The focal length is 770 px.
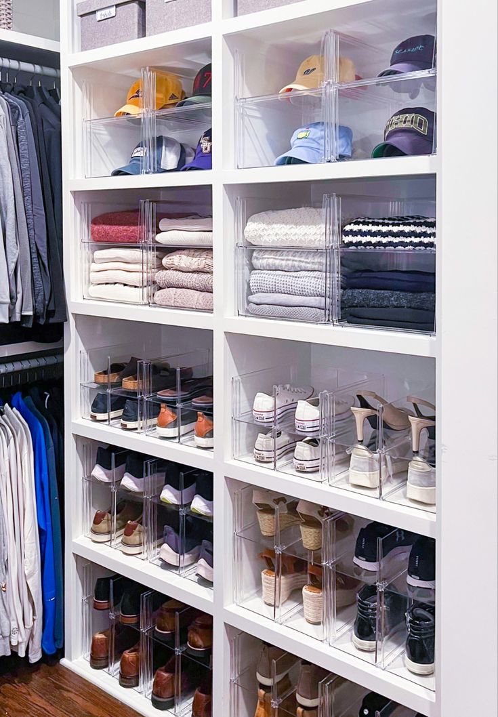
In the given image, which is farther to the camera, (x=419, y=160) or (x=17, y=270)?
(x=17, y=270)

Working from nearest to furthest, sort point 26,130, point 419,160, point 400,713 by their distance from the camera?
point 419,160
point 400,713
point 26,130

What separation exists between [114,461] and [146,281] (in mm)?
592

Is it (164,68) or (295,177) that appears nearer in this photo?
(295,177)

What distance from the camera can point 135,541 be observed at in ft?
7.76

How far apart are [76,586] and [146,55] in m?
1.64

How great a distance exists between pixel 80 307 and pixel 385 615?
49.9 inches

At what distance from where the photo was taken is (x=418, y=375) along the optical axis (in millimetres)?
2033

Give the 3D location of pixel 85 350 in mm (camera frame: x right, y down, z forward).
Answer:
(-520, -27, 2459)

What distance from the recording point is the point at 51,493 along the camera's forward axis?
8.21 feet

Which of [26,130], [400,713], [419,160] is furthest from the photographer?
[26,130]

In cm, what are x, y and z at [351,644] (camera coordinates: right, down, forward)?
(25, 70, 188)

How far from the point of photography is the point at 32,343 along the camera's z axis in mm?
2500

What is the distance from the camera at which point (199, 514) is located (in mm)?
2209

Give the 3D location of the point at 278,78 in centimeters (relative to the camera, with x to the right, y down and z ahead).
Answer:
(8, -75, 208)

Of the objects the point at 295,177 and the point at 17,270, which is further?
the point at 17,270

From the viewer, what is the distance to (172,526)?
2330mm

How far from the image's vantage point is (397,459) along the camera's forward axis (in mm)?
1829

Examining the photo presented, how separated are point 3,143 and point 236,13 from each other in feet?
2.50

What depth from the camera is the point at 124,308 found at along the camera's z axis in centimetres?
227

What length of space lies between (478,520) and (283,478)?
0.54 meters

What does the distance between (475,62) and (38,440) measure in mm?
1698

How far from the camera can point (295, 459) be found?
76.5 inches
